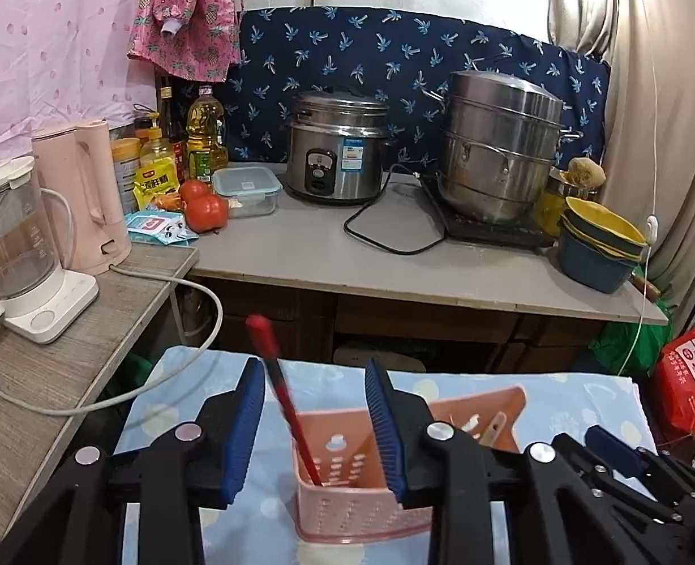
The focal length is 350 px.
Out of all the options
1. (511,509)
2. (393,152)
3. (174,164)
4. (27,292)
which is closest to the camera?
(511,509)

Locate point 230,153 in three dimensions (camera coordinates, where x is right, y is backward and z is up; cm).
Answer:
(-39.7, -109.4, 44.7)

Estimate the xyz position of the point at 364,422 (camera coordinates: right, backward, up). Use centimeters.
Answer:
(1.4, -24.5, -10.4)

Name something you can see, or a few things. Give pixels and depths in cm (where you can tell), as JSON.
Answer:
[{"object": "red chopstick", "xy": [282, 394]}, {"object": "rice cooker", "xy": [339, 151], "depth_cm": 73.7}, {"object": "glass kettle", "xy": [8, 259]}, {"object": "pink perforated utensil holder", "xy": [359, 491], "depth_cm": 18.4}]

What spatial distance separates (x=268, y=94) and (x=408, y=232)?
24.68 inches

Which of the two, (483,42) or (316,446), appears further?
(483,42)

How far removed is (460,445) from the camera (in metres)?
0.073

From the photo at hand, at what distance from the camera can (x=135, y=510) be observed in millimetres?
247

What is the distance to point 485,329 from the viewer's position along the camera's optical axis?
753mm

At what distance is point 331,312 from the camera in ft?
2.430

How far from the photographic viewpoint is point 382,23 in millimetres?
785

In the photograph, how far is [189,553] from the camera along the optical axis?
4.2 cm

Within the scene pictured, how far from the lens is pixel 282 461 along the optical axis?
0.332 metres

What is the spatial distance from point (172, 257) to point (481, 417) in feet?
1.661

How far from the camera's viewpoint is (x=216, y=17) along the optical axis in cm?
68.8

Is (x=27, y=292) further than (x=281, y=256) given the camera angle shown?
No

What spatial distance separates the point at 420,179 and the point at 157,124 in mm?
722

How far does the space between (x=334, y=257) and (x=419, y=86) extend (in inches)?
25.04
